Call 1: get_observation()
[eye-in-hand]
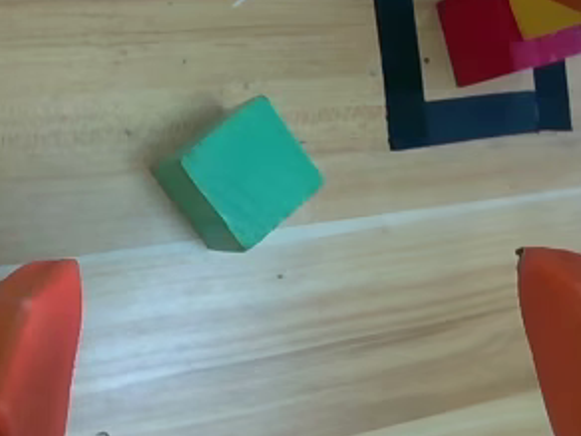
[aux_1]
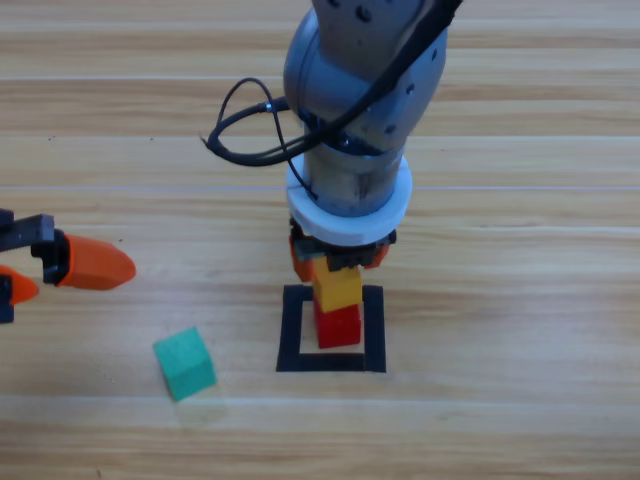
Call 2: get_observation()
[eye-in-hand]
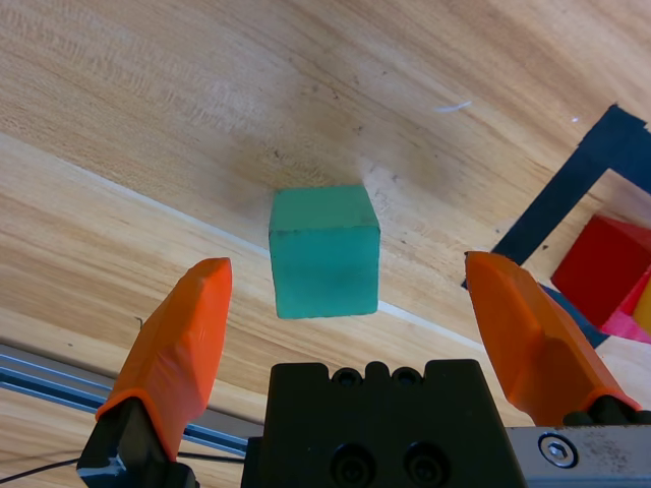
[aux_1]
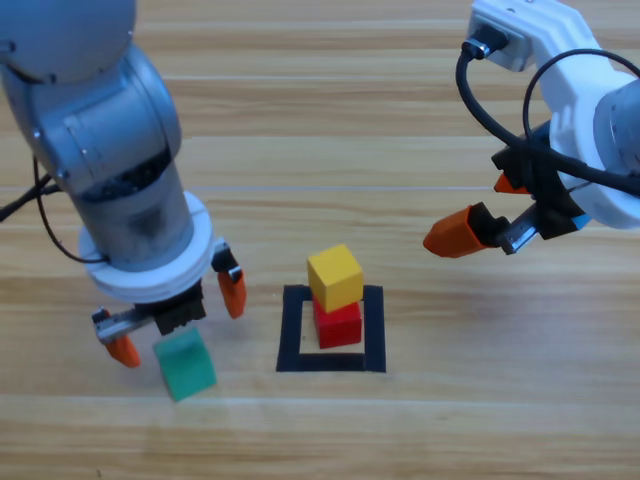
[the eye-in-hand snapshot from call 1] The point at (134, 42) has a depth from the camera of 30 cm.
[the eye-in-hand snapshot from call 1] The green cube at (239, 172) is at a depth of 27 cm.
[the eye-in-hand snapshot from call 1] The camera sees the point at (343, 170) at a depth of 34 cm.
